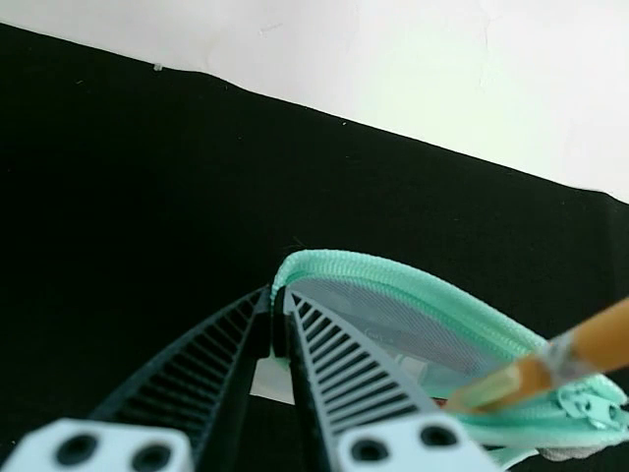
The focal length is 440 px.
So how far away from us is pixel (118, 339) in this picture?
That's 9.2 inches.
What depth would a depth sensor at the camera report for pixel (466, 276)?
Estimated at 10.6 inches.
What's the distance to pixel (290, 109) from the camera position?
11.2 inches, roughly.
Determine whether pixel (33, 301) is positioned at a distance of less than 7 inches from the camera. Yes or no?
No.
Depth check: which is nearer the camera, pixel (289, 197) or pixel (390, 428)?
It's pixel (390, 428).
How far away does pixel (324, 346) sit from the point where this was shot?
Around 4.2 inches.
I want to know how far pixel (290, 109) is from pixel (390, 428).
About 9.4 inches, straight-line.
